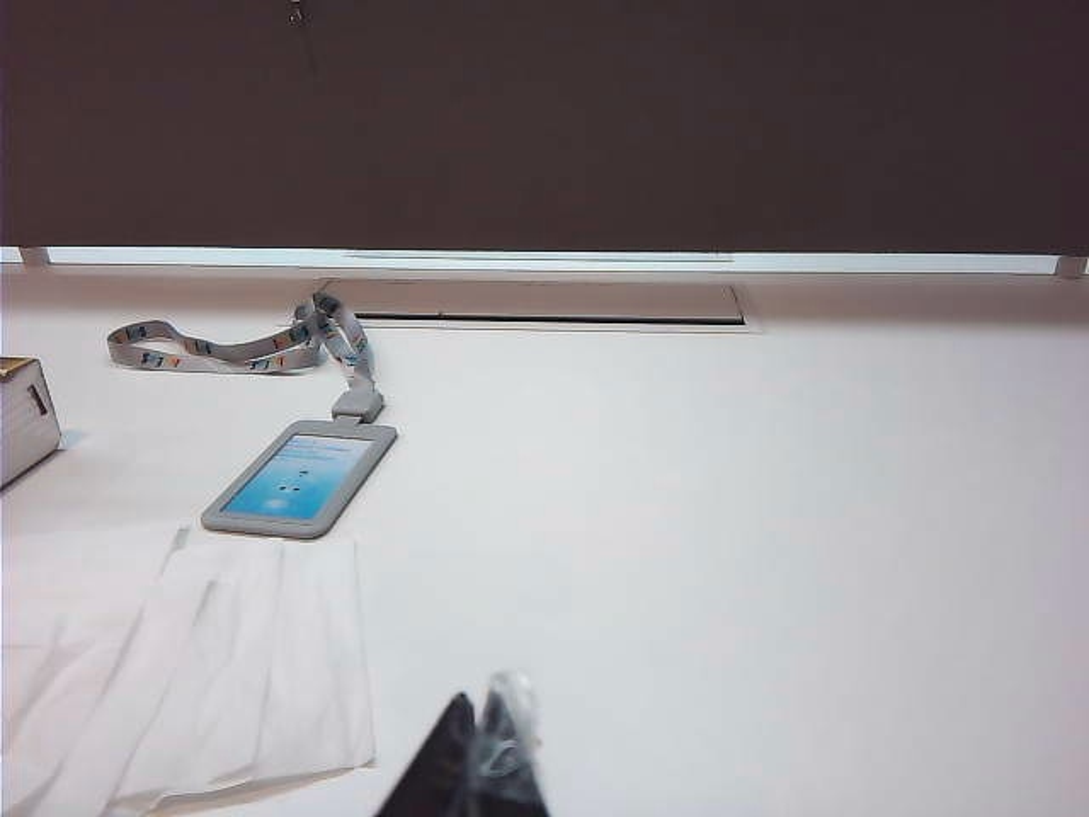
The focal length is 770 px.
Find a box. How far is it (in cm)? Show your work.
Pixel: (28, 433)
Edge pixels: (30, 358), (30, 465)
Size in pixels = 465 − 358 = 107 px
Actual size ≈ 6.1 cm
Depth = focal length × actual size / size in pixels = 770 × 6.1 / 107 = 43.9 cm
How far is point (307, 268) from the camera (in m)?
0.763
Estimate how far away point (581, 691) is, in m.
0.296
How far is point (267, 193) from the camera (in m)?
0.725
